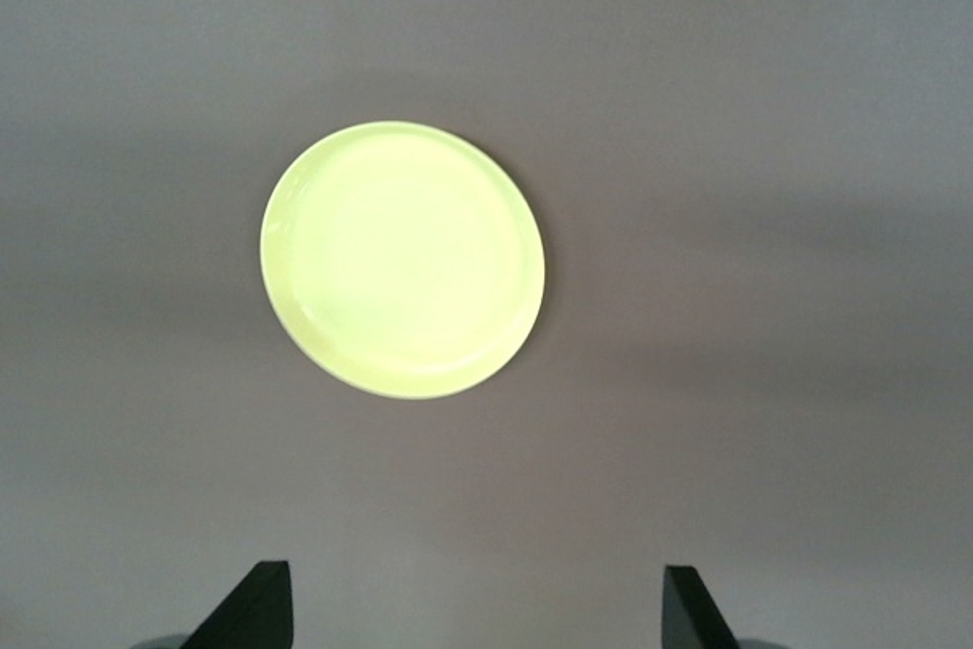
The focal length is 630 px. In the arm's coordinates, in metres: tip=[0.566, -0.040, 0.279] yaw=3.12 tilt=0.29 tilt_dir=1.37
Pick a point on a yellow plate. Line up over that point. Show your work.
Yellow plate: at (403, 251)
Going straight down, the gripper lands at: (526, 278)
Error right in the picture ≈ -0.082 m
Error up in the picture ≈ 0.016 m
Picture right, in the arm's axes = (cos(yaw), sin(yaw)) = (cos(3.12), sin(3.12)) = (-1.000, 0.022)
Picture up, in the arm's axes = (-sin(yaw), cos(yaw)) = (-0.022, -1.000)
Move = error right · picture right + error up · picture up = -0.082 · (-1.000, 0.022) + 0.016 · (-0.022, -1.000) = (0.082, -0.018) m
Target = tip + move = (0.566, -0.040) + (0.082, -0.018) = (0.648, -0.058) m
Length of the move = √(0.082² + (-0.018)²) = 0.084 m
Lined up before the move (within 0.02 m)? 0.084 ≥ 0.02, so no
